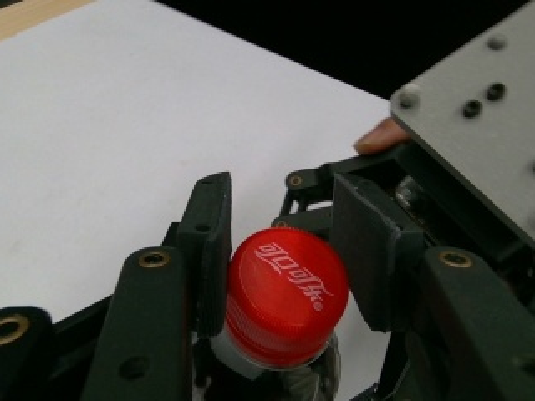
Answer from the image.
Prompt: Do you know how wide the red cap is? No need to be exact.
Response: 3 cm

